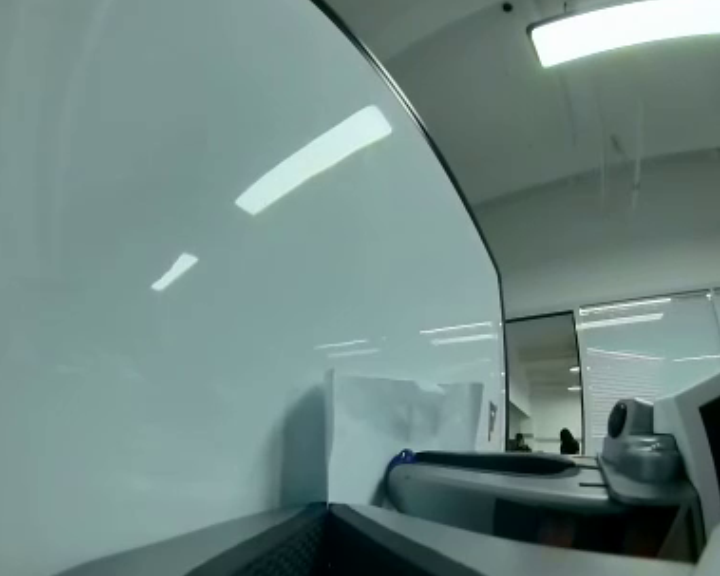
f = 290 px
far object the spot at pixel x=147, y=504 vs the spot at pixel x=356, y=289 - the spot at pixel x=356, y=289
the spot at pixel x=251, y=105 distance from the spot at pixel x=481, y=329 - 362 millimeters
estimated 3D distance, the spot at pixel x=485, y=122 to the spot at pixel x=356, y=289 - 2532 millimeters
camera depth of the spot at pixel x=481, y=329 - 380 millimeters
point-to-point distance the spot at pixel x=542, y=211–the spot at pixel x=549, y=308 - 947 millimeters
the spot at pixel x=251, y=105 z distance from camera - 120 millimeters
depth offset the spot at pixel x=542, y=211 relative to the spot at pixel x=485, y=122 - 464 millimeters
